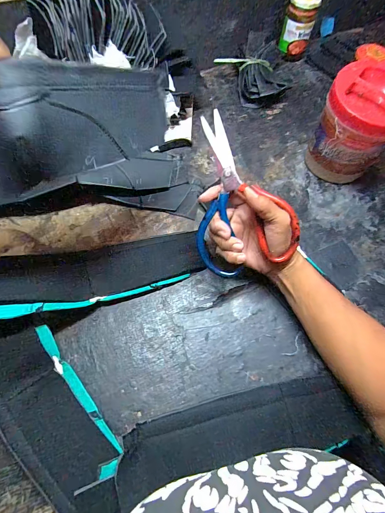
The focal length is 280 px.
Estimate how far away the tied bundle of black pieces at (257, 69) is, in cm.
57.3
